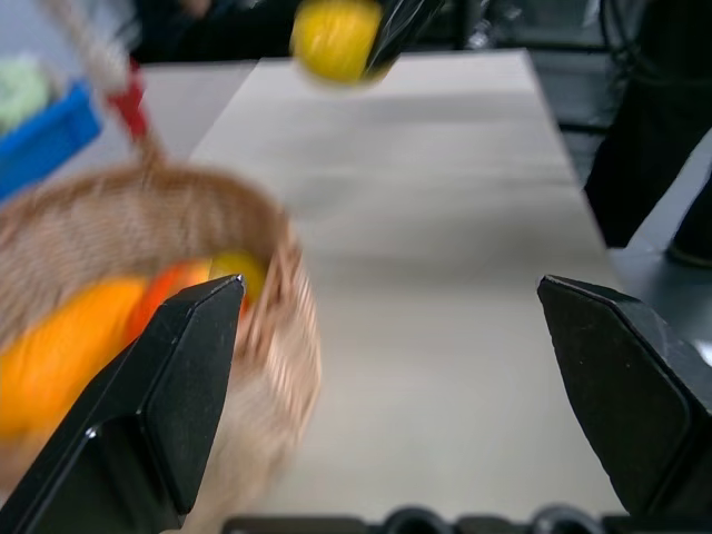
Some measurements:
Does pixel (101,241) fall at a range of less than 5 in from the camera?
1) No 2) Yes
1
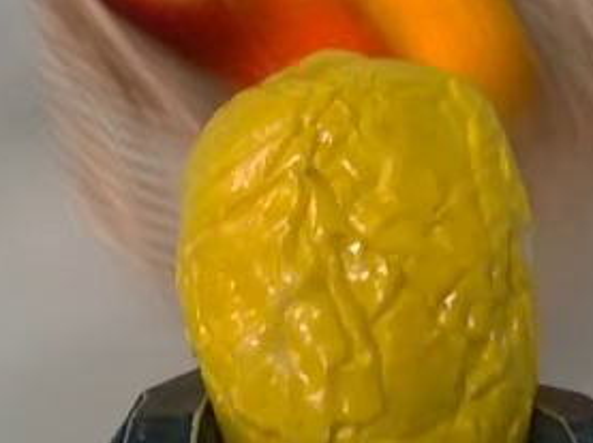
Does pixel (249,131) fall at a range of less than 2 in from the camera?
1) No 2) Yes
1
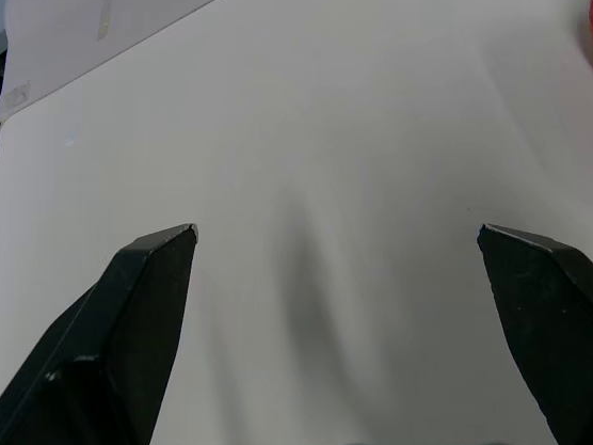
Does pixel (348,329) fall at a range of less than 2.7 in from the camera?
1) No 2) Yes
1
